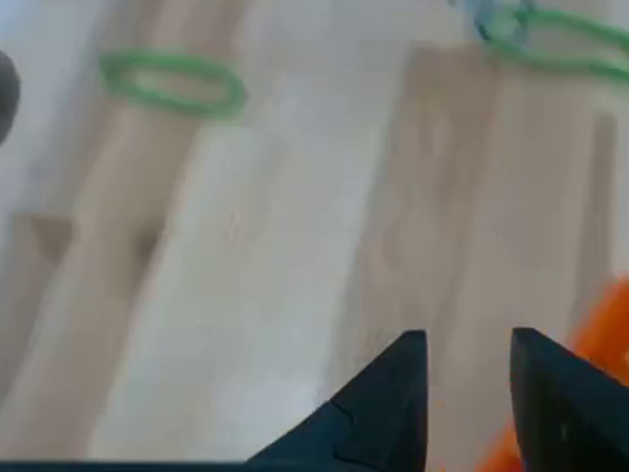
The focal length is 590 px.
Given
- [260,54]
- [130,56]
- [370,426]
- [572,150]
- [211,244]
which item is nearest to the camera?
[370,426]

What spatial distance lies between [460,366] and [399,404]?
0.153 meters

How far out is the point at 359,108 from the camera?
27.0cm

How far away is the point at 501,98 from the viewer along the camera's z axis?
252 mm

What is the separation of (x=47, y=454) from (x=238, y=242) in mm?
113

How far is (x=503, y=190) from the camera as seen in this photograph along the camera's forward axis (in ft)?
0.777

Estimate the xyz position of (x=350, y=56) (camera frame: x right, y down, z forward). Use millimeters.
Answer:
(18, -85, 282)

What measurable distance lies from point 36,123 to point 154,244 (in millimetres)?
99

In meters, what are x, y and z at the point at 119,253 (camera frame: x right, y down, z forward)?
(-0.084, 0.008, 0.278)

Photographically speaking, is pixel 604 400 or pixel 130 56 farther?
pixel 130 56

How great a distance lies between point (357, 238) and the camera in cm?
24.8

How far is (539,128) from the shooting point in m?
0.242

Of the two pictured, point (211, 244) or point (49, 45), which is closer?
point (211, 244)

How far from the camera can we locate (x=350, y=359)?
23.0cm

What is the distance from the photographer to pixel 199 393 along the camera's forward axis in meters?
0.244

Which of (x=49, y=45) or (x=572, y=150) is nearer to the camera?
(x=572, y=150)

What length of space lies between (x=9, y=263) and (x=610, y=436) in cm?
28.7

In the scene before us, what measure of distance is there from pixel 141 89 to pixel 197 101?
32 mm

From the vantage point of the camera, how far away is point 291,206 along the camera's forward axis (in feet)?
0.860

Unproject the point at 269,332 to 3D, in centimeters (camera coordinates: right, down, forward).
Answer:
(-1.7, 4.0, 24.4)

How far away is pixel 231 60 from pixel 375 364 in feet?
0.794

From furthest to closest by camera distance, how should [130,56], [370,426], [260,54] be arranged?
[130,56]
[260,54]
[370,426]

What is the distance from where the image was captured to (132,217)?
11.13 inches
